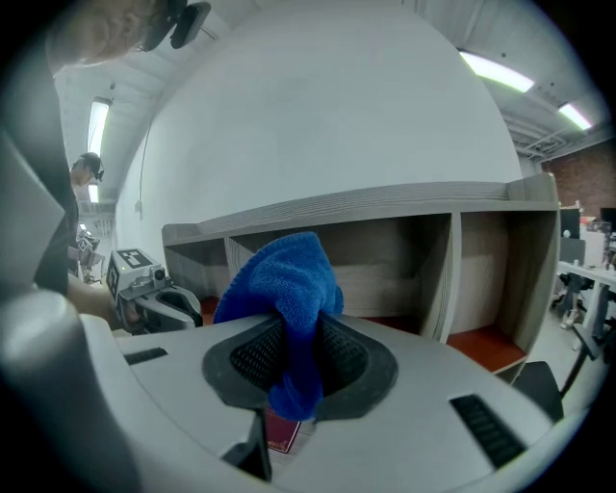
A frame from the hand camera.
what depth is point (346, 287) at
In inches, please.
approx. 12.1in
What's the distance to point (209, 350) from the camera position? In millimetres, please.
approx. 46mm
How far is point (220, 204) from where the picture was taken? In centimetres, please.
approx. 41.2cm
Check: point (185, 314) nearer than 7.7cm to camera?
no
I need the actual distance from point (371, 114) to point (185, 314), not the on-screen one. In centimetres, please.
approx. 50.3cm
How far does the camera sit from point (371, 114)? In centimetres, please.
approx. 24.5cm
